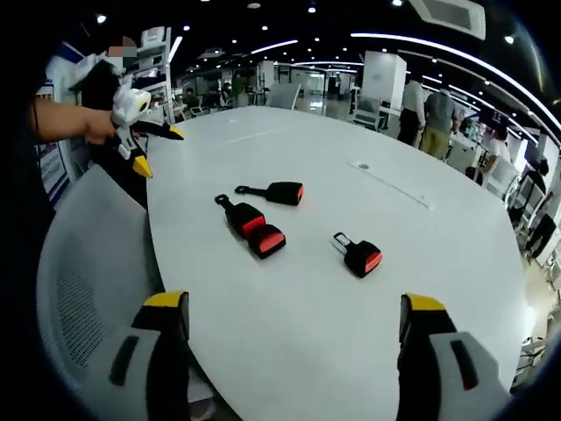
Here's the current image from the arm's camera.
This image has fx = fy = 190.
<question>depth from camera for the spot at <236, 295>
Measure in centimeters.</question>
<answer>23.7 cm</answer>
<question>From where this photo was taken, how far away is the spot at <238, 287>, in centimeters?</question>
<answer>24.7 cm</answer>
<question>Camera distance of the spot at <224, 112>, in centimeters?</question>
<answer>150.9 cm</answer>
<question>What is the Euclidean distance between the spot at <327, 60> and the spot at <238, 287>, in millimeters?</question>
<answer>7554 mm</answer>
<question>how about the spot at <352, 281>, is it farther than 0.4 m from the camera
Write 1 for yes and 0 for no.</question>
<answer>0</answer>
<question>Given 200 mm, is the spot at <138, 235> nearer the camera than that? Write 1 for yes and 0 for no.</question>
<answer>0</answer>
